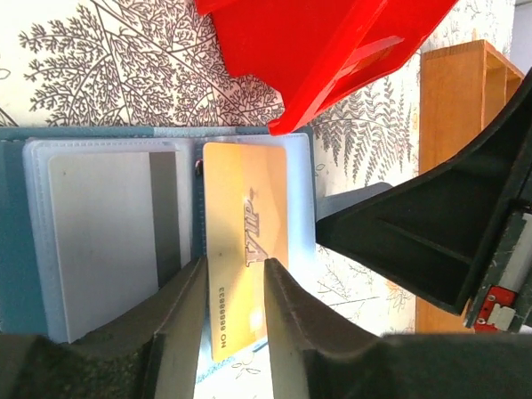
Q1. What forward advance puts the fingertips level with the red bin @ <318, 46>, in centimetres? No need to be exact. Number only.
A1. 4

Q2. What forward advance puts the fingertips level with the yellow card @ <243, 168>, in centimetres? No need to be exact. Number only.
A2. 3

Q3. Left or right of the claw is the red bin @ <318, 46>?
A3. right

